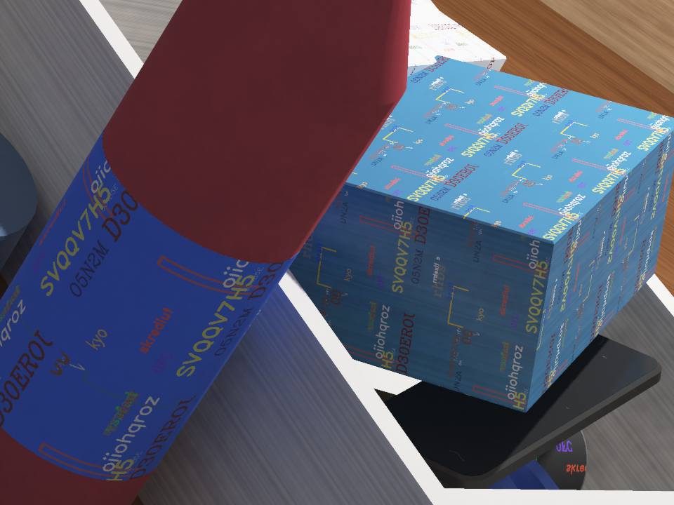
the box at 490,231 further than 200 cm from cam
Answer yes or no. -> No
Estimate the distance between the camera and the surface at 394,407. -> 117.7 cm
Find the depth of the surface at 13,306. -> 107.2 cm
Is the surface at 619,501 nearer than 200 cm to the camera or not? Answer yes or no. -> Yes
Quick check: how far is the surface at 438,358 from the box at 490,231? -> 6.3 cm
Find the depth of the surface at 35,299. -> 106.0 cm
